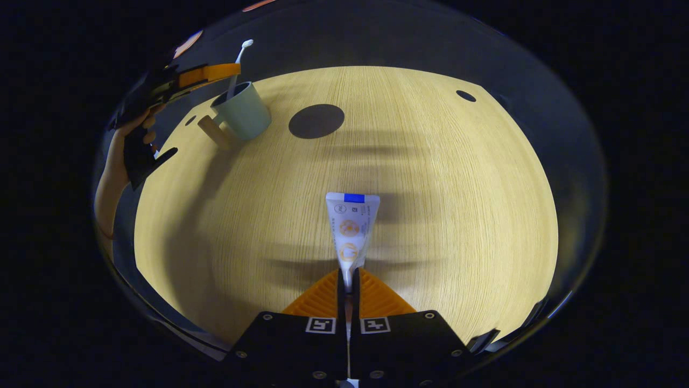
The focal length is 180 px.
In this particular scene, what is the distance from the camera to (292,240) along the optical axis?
7.49 inches

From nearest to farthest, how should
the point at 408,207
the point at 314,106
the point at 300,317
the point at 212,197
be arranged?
the point at 300,317 → the point at 408,207 → the point at 212,197 → the point at 314,106

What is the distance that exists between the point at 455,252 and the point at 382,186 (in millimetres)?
128

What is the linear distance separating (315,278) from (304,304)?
8.5 centimetres

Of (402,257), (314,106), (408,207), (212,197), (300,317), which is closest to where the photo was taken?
(300,317)

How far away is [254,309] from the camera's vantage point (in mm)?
156

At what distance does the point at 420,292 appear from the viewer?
152mm

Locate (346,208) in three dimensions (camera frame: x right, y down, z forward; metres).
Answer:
(0.001, 0.010, 0.143)

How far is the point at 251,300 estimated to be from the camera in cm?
16.1

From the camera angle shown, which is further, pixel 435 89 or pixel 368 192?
pixel 435 89

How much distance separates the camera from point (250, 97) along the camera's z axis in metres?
0.200

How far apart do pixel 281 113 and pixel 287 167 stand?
0.518ft

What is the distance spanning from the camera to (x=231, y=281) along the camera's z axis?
173mm

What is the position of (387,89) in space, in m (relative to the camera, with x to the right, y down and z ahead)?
(0.091, -0.268, 0.295)

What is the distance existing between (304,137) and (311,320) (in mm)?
263

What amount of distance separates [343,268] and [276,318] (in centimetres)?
7.6

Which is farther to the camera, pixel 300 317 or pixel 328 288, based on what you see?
pixel 328 288

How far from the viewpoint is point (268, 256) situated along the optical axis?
0.185 m

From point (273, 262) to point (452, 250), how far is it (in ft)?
0.694

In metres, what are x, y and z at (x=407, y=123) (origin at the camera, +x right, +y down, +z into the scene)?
(0.101, -0.139, 0.245)

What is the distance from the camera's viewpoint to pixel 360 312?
81mm

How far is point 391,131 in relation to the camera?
0.241 meters

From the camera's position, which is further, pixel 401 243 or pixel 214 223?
pixel 214 223
